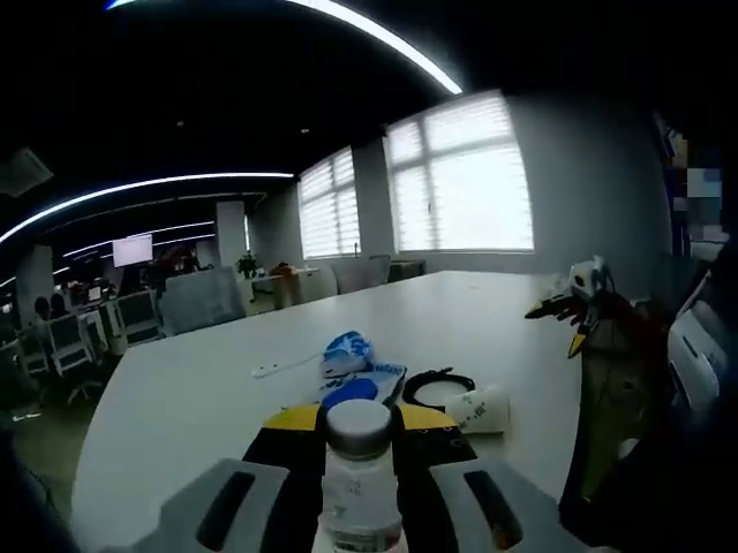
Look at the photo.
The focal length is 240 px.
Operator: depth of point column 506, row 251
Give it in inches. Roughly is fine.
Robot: 82 inches
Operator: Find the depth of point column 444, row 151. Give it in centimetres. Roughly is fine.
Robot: 234 centimetres
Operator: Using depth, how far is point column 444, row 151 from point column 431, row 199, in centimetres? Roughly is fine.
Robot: 62 centimetres
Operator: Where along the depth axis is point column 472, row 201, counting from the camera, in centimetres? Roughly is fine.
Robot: 227 centimetres
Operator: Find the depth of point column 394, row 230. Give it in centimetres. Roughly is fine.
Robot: 309 centimetres
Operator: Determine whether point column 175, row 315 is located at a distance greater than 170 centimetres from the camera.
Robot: No
